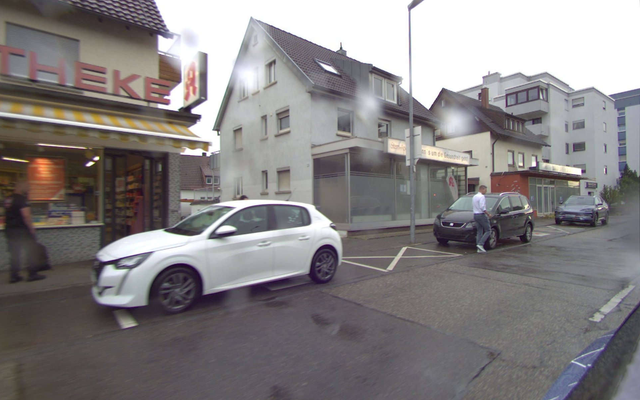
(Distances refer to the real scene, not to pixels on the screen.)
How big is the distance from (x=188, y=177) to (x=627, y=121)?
256 ft

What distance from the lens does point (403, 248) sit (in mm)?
9780

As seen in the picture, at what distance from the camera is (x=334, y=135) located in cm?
1480

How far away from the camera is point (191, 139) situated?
21.2 feet

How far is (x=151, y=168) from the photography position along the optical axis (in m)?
8.45

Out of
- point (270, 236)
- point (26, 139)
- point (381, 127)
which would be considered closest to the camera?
point (270, 236)

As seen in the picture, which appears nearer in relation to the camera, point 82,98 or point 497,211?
point 82,98

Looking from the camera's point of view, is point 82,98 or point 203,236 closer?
point 203,236

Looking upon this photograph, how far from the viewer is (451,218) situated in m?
10.4

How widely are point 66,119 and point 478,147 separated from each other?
26.4 meters

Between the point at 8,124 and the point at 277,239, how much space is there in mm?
4210

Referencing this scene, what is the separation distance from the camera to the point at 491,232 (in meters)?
9.57

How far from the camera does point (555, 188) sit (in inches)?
1074

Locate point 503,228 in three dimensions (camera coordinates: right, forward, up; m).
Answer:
(5.78, 10.52, -0.85)

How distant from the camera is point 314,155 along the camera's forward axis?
13784 millimetres

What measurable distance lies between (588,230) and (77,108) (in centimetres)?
1997

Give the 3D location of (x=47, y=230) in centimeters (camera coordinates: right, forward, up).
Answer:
(-555, 668, -59)

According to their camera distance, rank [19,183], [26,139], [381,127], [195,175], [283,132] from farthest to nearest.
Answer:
[195,175] → [381,127] → [283,132] → [26,139] → [19,183]

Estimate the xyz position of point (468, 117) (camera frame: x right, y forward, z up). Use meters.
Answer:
(11.88, 26.74, 6.40)

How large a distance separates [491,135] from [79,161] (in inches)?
1021

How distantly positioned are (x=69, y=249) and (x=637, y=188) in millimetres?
55228

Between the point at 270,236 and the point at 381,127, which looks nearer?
the point at 270,236

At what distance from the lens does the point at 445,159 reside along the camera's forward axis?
15614mm
